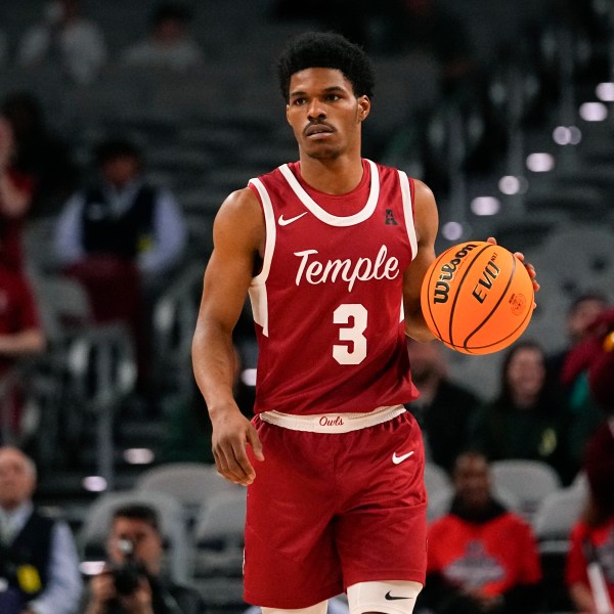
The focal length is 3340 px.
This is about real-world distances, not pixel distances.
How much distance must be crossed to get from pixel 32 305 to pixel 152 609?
17.1 feet

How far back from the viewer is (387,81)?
1043 inches

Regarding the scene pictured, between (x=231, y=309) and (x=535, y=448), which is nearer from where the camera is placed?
(x=231, y=309)

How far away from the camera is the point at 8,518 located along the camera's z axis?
15935 millimetres

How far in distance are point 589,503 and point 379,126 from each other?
11.6m

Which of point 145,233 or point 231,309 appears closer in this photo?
point 231,309

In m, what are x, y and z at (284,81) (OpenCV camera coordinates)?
(-0.06, -0.64, 9.44)

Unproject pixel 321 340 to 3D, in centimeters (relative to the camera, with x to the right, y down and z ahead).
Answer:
(4, 9, 931)

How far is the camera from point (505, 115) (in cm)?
2657

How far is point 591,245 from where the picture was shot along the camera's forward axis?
2265 cm

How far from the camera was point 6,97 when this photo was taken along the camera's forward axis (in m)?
24.6

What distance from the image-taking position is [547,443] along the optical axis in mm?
17927

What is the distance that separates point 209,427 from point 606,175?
786 centimetres

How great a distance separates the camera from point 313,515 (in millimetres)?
9334

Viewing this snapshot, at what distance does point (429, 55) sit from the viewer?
27469 millimetres

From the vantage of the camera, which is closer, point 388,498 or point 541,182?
point 388,498

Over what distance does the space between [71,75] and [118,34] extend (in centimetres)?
497

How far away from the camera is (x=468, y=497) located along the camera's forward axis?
15750 mm

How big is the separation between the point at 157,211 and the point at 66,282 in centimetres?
104

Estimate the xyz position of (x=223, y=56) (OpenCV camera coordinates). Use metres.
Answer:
(-0.73, -2.20, 29.32)

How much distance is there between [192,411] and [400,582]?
29.3 feet

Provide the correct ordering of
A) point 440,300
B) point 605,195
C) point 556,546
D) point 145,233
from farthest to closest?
point 605,195 → point 145,233 → point 556,546 → point 440,300

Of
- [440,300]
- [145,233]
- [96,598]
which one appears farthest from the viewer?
[145,233]
